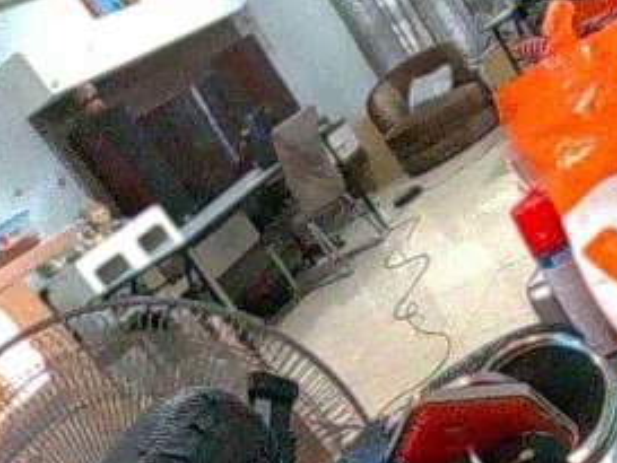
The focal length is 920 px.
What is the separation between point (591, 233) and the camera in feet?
2.394

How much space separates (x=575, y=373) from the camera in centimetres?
10.2

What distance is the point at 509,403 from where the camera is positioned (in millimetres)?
94

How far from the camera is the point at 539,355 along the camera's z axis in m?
0.104
